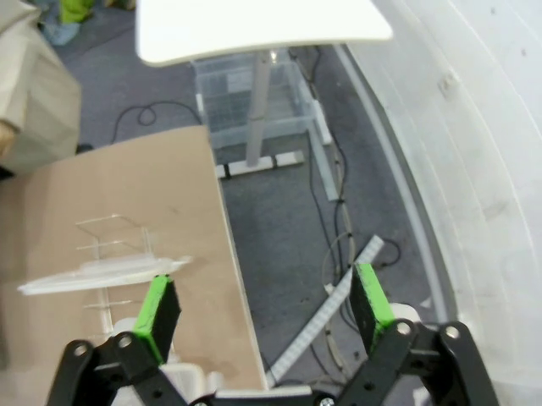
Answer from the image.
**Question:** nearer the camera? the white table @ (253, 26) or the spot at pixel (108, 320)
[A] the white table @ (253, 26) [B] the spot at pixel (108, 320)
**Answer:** B

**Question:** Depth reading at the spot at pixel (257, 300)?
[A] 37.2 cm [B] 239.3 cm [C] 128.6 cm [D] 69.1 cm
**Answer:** C

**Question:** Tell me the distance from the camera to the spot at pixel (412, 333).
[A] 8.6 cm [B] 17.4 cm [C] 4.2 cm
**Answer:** A

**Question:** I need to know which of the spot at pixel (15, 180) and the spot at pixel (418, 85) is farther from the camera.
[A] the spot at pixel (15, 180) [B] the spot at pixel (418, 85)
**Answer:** B

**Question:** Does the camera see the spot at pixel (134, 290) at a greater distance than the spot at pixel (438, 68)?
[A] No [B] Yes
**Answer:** A

